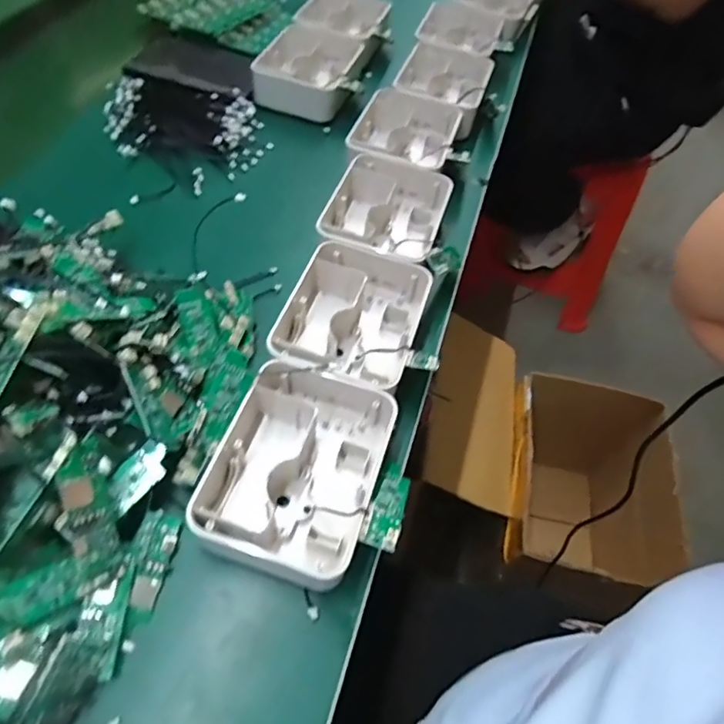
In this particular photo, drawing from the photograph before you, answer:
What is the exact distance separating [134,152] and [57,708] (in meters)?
0.474

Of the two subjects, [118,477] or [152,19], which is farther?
[152,19]

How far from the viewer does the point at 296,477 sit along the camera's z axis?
354 mm

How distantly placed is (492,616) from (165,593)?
14.51 inches

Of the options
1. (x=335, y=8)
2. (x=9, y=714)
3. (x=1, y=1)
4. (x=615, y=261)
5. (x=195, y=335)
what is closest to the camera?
(x=9, y=714)

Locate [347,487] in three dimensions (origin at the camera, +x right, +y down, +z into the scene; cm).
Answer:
(-1.0, 8.6, 36.4)

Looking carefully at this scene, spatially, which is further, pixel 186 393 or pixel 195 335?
pixel 195 335

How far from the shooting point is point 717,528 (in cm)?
83.9

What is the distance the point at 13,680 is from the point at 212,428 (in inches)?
6.44

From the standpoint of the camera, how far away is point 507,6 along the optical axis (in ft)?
2.493

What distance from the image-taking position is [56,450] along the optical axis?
11.87 inches

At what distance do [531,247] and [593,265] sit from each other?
8.24 inches

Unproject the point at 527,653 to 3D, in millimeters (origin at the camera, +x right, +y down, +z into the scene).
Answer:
(130, 228, 412)

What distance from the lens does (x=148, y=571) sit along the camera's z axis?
0.316m

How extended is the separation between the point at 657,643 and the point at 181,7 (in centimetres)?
82.5

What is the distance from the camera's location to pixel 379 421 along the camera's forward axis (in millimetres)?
386

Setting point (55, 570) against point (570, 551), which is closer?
point (55, 570)

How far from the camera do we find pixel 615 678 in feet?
0.837

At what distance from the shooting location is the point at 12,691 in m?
0.263

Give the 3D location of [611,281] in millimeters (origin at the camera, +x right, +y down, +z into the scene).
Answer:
(658, -212, 1393)

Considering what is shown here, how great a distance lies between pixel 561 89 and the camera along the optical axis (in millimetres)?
1051

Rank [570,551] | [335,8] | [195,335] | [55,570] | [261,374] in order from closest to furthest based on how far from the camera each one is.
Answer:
[55,570] → [261,374] → [195,335] → [335,8] → [570,551]

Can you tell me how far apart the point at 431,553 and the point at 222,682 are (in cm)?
79.1
